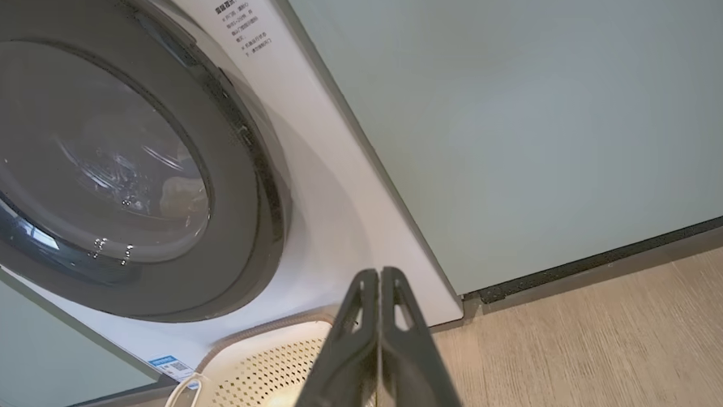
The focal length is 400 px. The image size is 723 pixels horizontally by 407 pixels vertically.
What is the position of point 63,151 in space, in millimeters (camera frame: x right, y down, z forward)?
(-357, -62, 485)

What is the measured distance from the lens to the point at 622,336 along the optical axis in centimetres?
48.1

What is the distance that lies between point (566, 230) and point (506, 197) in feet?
0.326

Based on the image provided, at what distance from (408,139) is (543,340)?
35.0 centimetres

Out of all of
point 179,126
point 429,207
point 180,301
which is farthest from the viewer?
point 180,301

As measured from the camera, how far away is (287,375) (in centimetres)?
67.4

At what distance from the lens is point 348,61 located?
0.370 m

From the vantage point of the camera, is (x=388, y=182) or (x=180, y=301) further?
(x=180, y=301)

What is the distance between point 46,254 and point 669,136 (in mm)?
781

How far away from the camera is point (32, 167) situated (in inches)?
19.83

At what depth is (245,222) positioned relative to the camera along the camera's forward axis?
1.499 ft

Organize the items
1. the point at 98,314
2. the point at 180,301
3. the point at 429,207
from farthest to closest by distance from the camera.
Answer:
the point at 98,314 → the point at 180,301 → the point at 429,207

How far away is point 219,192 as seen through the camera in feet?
1.466

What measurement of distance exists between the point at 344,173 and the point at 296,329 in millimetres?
297

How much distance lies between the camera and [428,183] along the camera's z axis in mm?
445

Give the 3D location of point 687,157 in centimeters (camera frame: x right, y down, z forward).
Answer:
(35.4, -5.1, 40.7)

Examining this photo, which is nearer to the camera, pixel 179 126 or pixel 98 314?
pixel 179 126

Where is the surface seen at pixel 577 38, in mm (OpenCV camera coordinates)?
(191, -146, 345)

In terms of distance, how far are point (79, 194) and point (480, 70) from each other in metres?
0.517

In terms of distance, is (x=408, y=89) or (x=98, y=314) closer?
(x=408, y=89)

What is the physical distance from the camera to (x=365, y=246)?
50.9 centimetres

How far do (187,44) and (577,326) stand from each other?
569 mm

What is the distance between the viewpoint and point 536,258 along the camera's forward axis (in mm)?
504
